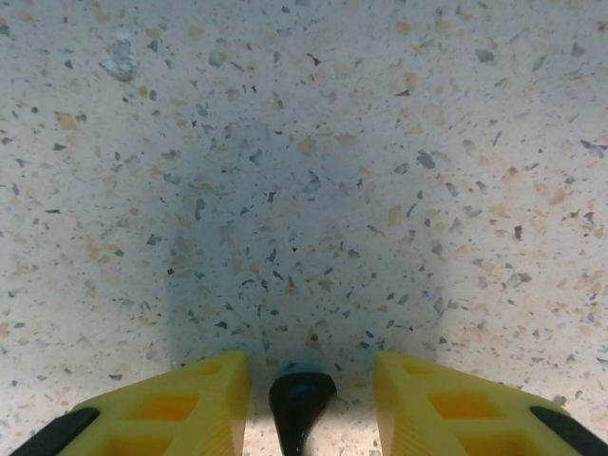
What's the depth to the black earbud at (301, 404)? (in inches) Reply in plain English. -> The distance between the lens and the black earbud at (301, 404) is 3.4in.
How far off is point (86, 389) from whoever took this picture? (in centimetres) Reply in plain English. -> Point (86, 389) has a depth from the camera of 9.5cm.
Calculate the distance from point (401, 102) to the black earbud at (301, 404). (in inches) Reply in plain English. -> The straight-line distance between point (401, 102) and the black earbud at (301, 404) is 2.9in.
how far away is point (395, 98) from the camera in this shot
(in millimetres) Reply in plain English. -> The distance from the camera to point (395, 98) is 85mm.
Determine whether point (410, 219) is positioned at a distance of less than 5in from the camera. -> Yep.
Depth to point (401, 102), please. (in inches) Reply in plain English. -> Along the camera's viewing axis, point (401, 102) is 3.3in out.
